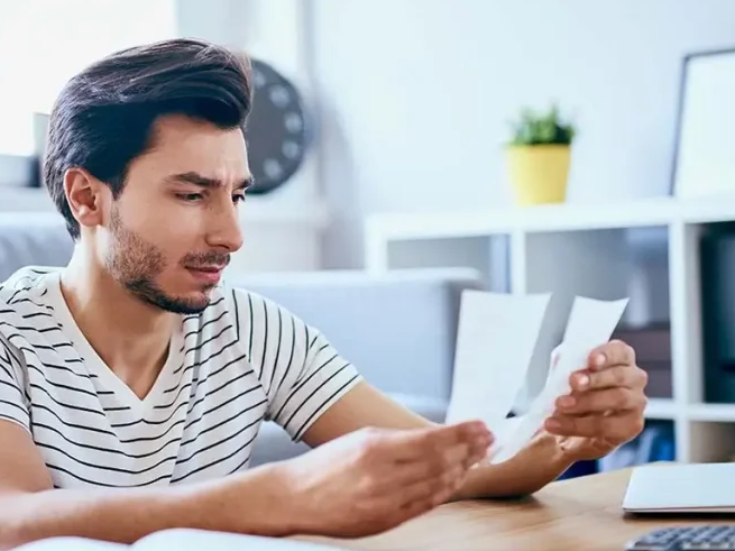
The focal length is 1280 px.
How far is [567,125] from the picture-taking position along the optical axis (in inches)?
112

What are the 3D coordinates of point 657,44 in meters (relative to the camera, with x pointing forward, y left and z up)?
(2.91, -0.65, 0.52)

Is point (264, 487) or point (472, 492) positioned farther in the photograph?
point (472, 492)

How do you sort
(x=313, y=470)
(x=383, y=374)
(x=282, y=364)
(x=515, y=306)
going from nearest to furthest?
(x=313, y=470)
(x=515, y=306)
(x=282, y=364)
(x=383, y=374)

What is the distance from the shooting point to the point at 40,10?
302 centimetres

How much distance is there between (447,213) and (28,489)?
6.03 ft

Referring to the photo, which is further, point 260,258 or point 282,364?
point 260,258

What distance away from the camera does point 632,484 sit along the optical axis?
1.32 m

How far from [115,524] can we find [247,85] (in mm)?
663

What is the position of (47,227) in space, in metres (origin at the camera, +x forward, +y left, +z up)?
(2.23, 0.56, 0.09)

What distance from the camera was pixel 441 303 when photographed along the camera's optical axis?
2425 millimetres

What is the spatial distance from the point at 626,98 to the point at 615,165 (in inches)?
6.1

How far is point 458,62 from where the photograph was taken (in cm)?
322

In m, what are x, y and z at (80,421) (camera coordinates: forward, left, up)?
(1.34, 0.31, -0.15)

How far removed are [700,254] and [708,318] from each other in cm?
13

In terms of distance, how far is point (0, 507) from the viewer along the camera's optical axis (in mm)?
1005

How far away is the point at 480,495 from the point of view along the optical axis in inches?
53.0

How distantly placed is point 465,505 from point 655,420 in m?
1.41

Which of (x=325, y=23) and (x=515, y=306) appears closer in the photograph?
(x=515, y=306)

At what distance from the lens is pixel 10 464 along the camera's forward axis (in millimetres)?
1122

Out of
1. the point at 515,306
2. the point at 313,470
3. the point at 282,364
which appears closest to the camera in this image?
the point at 313,470

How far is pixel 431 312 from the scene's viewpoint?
2432 millimetres

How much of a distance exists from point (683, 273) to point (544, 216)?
32 centimetres
